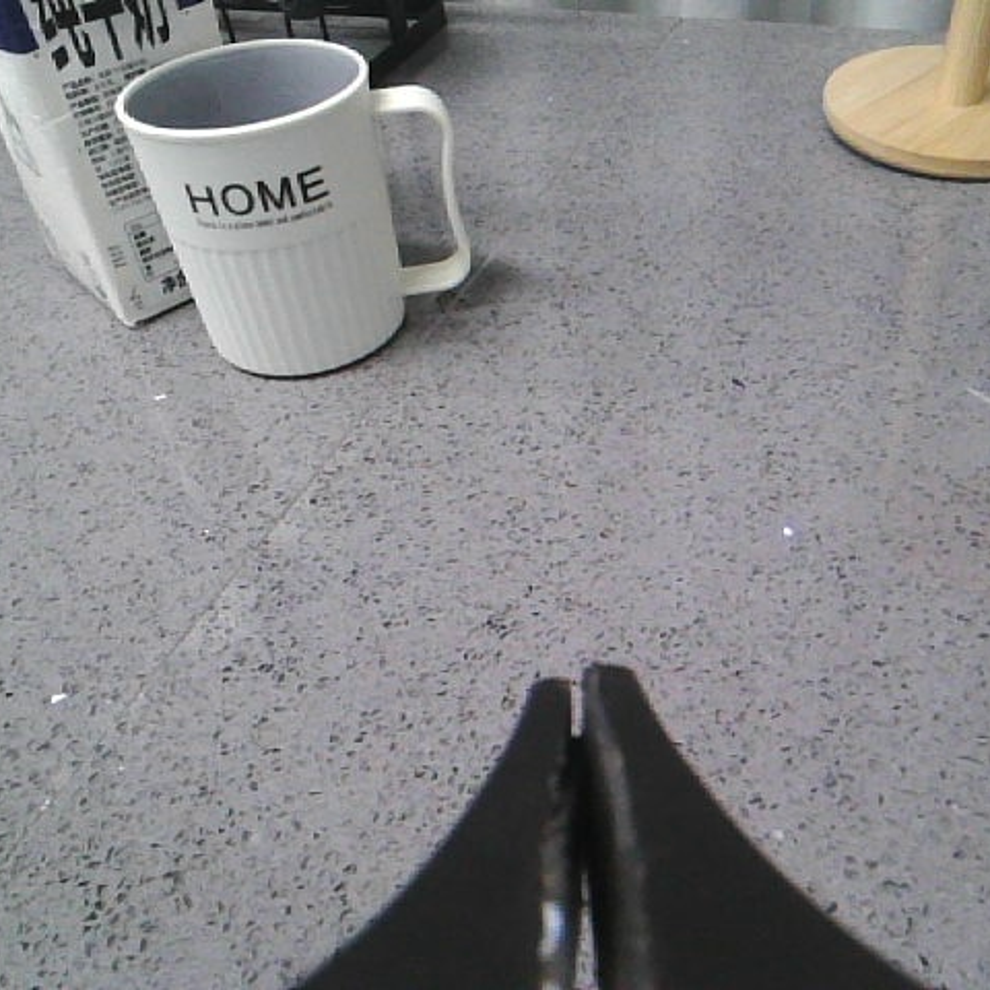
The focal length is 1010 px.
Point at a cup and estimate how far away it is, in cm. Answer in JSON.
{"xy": [252, 135], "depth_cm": 30.4}
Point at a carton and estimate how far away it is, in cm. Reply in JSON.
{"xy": [50, 60], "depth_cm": 32.9}
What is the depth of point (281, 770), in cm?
24.7
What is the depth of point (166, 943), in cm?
21.7
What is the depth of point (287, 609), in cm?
28.6
